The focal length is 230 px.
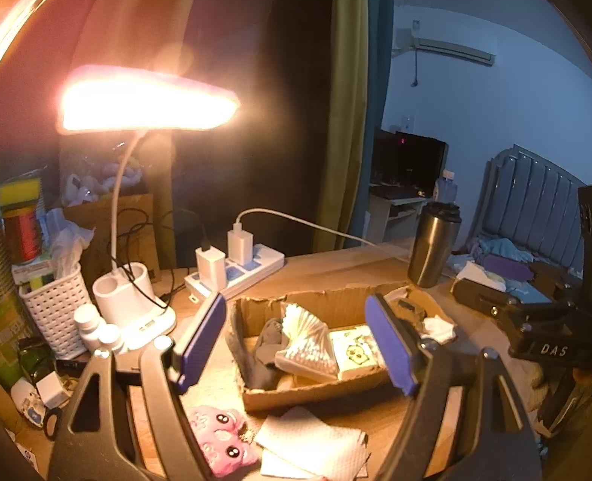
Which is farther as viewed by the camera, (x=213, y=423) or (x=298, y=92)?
(x=298, y=92)

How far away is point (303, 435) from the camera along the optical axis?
163 millimetres

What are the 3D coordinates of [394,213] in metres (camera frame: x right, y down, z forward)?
(0.572, -0.156, 1.253)

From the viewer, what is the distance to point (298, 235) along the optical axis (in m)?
1.05

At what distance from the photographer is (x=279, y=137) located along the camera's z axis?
81.3cm

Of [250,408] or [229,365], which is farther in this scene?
[229,365]

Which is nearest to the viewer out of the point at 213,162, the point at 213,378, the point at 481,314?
the point at 213,378

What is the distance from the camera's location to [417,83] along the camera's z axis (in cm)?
152.2

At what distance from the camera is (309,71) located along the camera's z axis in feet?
2.66

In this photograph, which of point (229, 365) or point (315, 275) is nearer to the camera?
point (229, 365)

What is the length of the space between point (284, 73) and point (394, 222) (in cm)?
102.6

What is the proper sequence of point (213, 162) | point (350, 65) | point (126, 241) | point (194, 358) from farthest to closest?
1. point (350, 65)
2. point (213, 162)
3. point (126, 241)
4. point (194, 358)

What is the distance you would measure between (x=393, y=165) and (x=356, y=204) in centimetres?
84.2

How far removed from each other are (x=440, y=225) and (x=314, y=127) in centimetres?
72.0

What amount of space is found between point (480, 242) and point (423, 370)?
1.97m

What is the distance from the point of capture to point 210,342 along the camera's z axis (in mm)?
92

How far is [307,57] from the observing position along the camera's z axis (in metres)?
0.79

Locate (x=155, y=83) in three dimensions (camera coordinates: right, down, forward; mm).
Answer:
(-86, -96, 98)

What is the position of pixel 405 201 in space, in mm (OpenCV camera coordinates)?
(647, -226, 1240)

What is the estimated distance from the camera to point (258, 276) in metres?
0.40

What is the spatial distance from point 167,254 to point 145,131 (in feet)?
1.20

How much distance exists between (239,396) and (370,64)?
124.4cm

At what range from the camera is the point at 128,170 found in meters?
0.30
